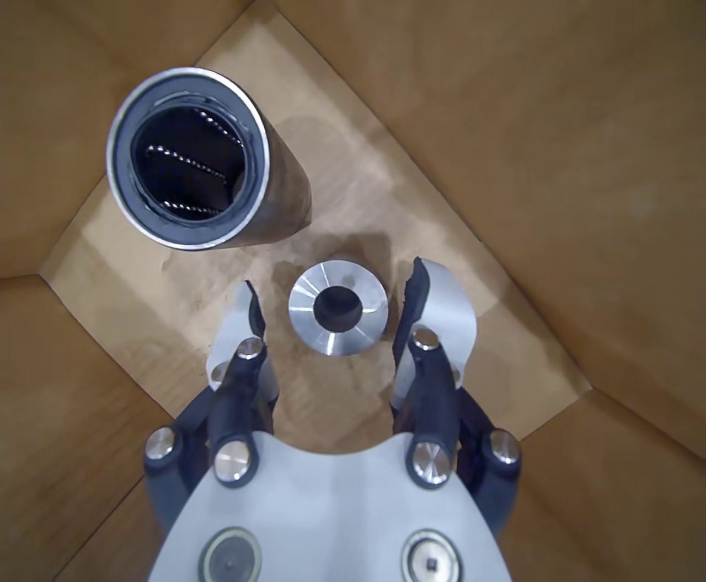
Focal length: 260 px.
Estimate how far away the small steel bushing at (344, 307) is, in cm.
9.6
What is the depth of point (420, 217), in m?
0.137
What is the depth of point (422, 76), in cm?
7.8
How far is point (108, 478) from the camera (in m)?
0.121
